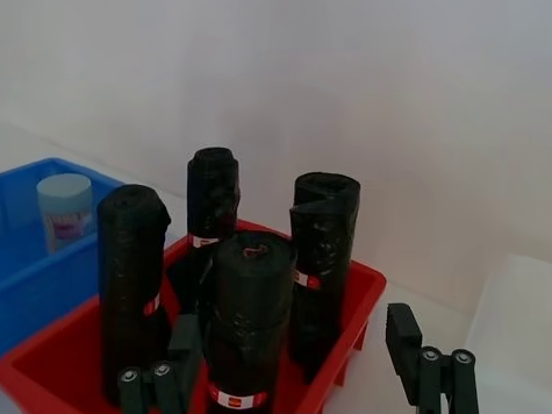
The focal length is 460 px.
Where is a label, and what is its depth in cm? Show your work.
Pixel: (231, 401)
Endpoints: (210, 394), (264, 403)
Size in pixels = sqrt((264 - 210)^2 + (403 - 394)^2) = 55 px
Real size ≈ 3.1 cm
Depth = focal length * real size / size in pixels = 460 * 3.1 / 55 = 25.9 cm
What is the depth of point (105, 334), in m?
0.303
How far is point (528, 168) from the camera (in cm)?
39.1
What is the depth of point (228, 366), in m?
0.247
